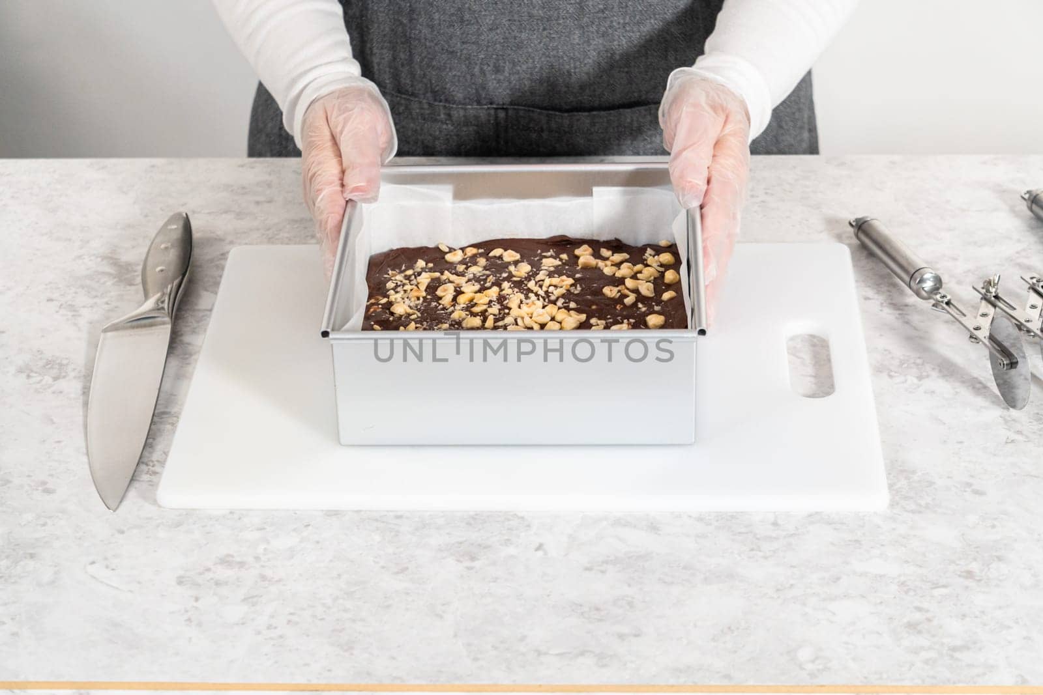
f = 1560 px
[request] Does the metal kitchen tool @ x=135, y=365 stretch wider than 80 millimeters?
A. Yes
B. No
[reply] B.
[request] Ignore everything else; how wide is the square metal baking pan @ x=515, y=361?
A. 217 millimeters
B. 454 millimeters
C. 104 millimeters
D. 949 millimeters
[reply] A.
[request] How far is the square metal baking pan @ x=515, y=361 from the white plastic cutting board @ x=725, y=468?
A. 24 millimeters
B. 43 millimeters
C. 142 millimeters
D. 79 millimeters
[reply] C.
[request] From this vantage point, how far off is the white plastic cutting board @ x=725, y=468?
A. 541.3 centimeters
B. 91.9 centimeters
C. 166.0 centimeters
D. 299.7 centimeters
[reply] B.
